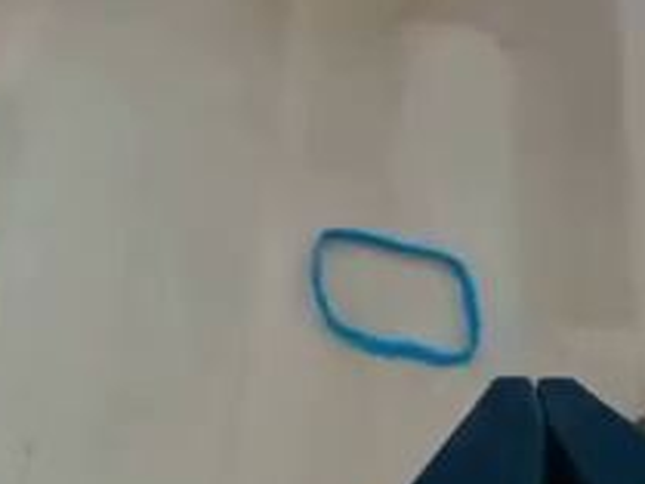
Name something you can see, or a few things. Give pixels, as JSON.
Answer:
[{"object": "blue band", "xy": [399, 291]}]

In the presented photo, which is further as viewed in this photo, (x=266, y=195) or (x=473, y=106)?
(x=473, y=106)

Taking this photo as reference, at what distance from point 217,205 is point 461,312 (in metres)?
0.097

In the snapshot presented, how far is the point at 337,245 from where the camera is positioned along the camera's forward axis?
36.8 cm

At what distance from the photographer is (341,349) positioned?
1.147 feet

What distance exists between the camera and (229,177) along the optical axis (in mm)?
377

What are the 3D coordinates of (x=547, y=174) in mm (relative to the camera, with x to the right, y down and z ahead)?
(89, -27, 388)

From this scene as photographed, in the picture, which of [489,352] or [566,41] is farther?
[566,41]

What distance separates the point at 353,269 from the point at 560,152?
0.326 ft

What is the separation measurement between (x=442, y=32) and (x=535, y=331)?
0.445 ft

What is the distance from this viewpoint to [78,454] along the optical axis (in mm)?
328

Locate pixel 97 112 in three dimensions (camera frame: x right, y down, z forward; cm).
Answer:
(-8.4, -4.9, 38.6)

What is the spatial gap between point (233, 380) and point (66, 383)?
54 millimetres

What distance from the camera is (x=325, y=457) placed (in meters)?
0.333

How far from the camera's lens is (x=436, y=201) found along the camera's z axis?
37.9 cm

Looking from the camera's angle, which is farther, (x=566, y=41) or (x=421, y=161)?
(x=566, y=41)

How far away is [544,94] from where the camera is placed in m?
0.405

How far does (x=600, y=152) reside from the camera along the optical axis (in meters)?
0.394
